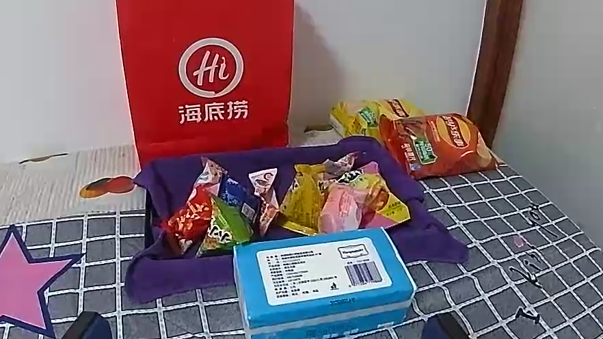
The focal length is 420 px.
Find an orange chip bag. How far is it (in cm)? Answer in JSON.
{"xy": [427, 145], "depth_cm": 59.1}
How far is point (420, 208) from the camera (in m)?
0.488
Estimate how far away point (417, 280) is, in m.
0.439
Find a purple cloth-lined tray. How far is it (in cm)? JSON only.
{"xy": [154, 275], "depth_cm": 40.4}
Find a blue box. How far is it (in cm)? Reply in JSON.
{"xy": [320, 287], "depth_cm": 35.8}
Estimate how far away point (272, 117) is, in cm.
59.1
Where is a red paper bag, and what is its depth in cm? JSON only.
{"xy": [206, 43], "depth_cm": 50.1}
